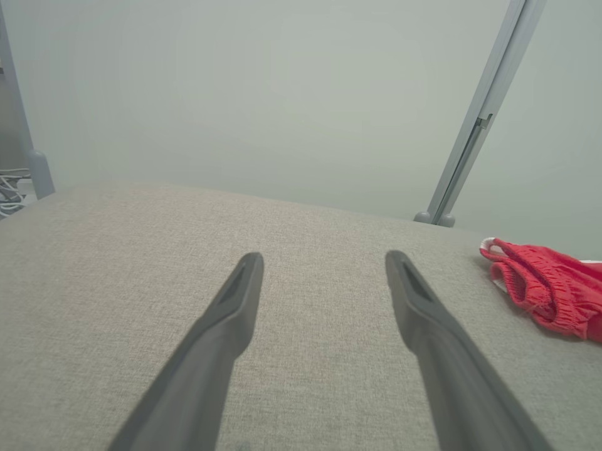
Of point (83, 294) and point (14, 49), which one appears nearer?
point (83, 294)

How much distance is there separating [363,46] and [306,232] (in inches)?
17.38

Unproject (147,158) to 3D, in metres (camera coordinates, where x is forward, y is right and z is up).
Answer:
(0.734, -0.350, 0.153)

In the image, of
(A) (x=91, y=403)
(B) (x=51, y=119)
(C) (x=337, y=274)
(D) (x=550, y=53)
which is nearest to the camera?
(A) (x=91, y=403)

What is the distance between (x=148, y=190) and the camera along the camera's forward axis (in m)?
0.42

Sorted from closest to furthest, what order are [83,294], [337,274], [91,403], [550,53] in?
1. [91,403]
2. [83,294]
3. [337,274]
4. [550,53]

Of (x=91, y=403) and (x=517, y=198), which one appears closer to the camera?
(x=91, y=403)

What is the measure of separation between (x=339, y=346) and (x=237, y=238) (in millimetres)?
157

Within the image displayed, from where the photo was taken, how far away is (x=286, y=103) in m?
0.65

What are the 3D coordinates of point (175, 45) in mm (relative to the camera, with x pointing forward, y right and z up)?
(603, -240, 346)

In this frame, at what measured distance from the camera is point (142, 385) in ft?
0.60

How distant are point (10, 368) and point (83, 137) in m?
0.68

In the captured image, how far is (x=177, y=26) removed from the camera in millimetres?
585

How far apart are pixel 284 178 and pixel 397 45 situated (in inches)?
14.54

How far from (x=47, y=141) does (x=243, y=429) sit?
0.83 metres

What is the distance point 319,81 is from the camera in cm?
62.5

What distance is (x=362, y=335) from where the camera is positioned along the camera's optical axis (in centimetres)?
23.0

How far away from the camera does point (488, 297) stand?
28.6 centimetres

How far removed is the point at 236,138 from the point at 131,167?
26.3 centimetres

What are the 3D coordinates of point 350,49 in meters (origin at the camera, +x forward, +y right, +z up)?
(0.590, 0.097, 0.344)

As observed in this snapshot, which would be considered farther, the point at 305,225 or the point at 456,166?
the point at 456,166

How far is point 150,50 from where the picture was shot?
60.9 cm

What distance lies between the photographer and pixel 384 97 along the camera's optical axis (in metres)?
0.64
